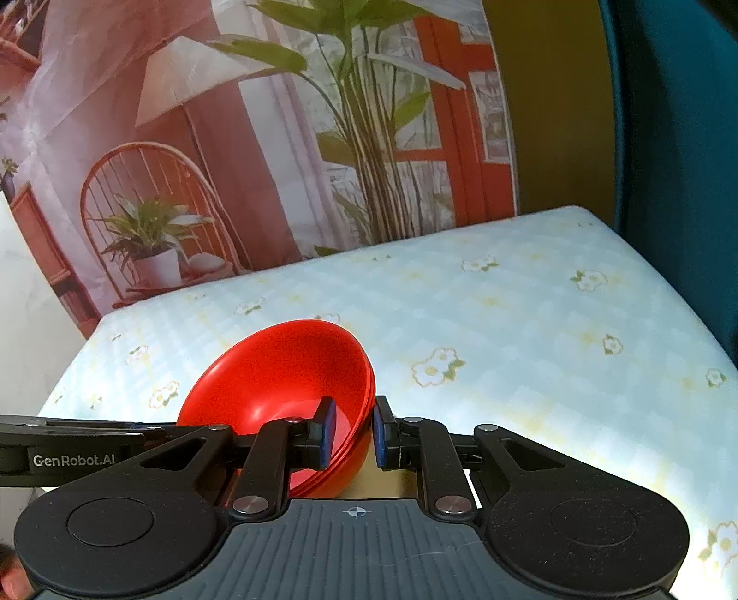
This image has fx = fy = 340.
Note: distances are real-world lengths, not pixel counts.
Operator: Compute the norm of the vector from the spot at (x=536, y=174) to the spot at (x=277, y=43). No need to be exact. Use a full sentence.
Robot: Measured in 3D, the distance from the spot at (x=536, y=174) to the spot at (x=277, y=43) is 46cm.
Operator: Is it the case that the spot at (x=168, y=289) lies farther from the camera than the spot at (x=277, y=43)? Return a boolean.
Robot: true
Operator: What's the depth of the spot at (x=309, y=69) in this frame? No need to be exact. Use a full sentence.
Robot: The estimated depth of the spot at (x=309, y=69) from the camera is 41cm.
Operator: What's the depth to the spot at (x=327, y=289)? No need to be exact. Use a full sentence.
Robot: The range from the camera to the spot at (x=327, y=289) is 45cm.
Operator: Is the spot at (x=303, y=35) at less than 90cm from the camera? Return a boolean.
Robot: true
